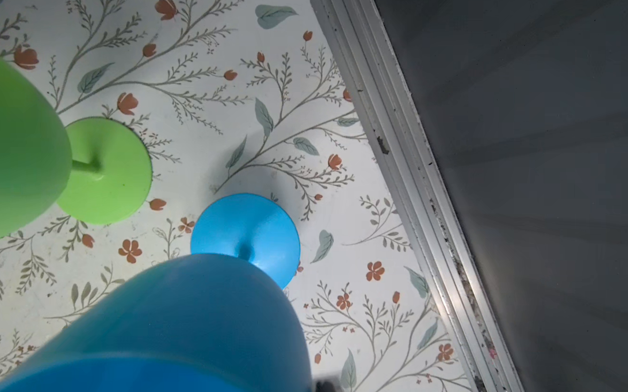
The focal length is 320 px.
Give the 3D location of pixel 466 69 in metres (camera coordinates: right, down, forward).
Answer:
(0.112, -0.086, 0.242)

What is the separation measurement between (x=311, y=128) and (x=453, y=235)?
0.590 ft

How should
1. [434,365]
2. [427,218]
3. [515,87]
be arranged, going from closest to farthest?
[515,87], [434,365], [427,218]

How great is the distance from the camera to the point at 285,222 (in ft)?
0.78

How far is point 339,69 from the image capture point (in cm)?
28.7

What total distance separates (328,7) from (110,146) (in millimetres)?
207

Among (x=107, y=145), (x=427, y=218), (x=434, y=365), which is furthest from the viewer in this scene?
(x=427, y=218)

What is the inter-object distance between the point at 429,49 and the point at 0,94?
270mm

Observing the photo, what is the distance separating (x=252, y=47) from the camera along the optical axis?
263mm

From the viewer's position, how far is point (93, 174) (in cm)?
23.8

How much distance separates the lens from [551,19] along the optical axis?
0.556ft

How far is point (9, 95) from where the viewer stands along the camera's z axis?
0.12 m

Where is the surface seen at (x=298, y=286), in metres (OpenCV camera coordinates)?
(-0.014, 0.071, 0.263)

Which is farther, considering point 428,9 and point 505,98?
point 428,9

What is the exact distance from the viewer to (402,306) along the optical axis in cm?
27.5

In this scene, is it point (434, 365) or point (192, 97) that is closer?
point (192, 97)

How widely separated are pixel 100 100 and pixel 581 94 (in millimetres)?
309

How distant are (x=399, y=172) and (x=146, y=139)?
21.9 cm

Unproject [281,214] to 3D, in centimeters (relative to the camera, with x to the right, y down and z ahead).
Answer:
(-2.4, 1.4, 23.7)

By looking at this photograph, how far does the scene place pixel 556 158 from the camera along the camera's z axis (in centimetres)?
19.6

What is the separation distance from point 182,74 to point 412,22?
19.4cm

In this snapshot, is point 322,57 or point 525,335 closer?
point 322,57

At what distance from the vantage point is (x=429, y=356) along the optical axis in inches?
10.91
